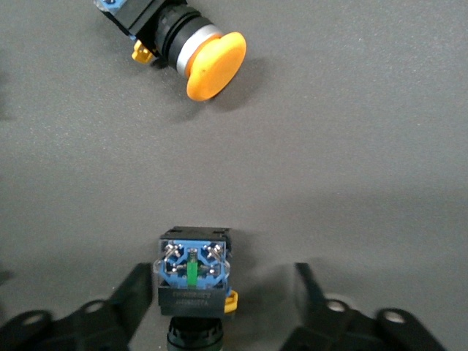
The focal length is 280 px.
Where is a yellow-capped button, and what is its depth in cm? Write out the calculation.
Position in the image: (216, 62)
Edges: (187, 93), (243, 37)
Size in pixels = √((243 - 187)² + (93 - 37)²) = 79 px
Real size ≈ 3.6 cm
Depth = focal length · real size / size in pixels = 280 · 3.6 / 79 = 12.8 cm
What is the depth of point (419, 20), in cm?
15.1
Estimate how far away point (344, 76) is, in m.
0.154
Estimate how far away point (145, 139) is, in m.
0.161
